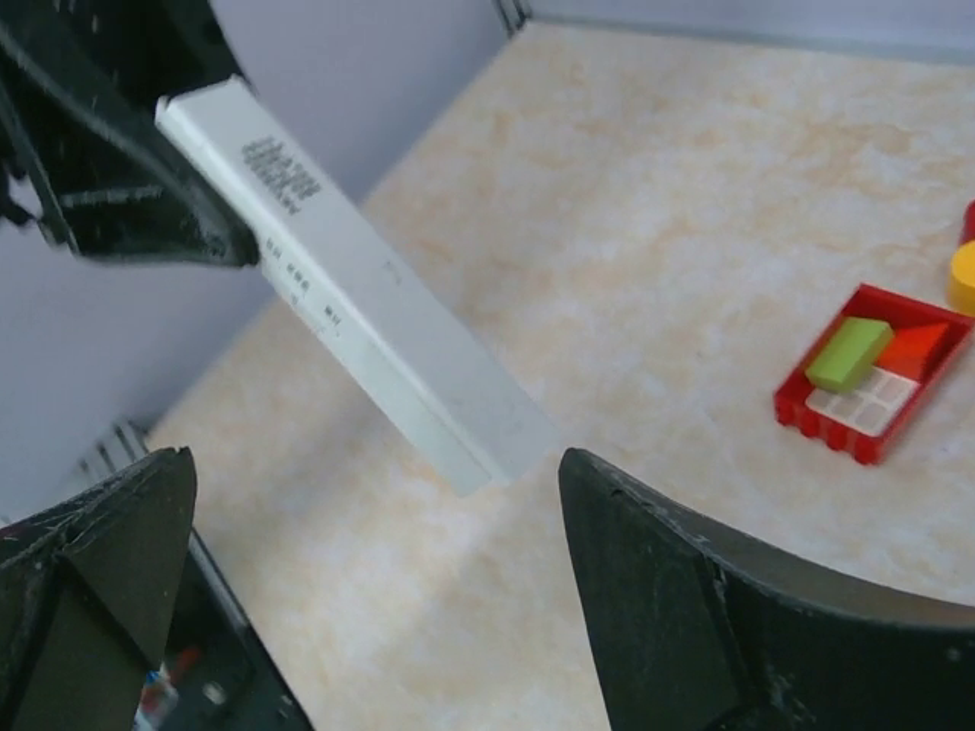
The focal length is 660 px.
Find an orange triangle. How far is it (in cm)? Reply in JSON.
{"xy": [916, 343], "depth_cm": 39.1}
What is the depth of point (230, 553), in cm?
61.9
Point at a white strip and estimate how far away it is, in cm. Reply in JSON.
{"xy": [436, 381], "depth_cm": 19.3}
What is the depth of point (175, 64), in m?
0.23
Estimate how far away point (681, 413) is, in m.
0.47
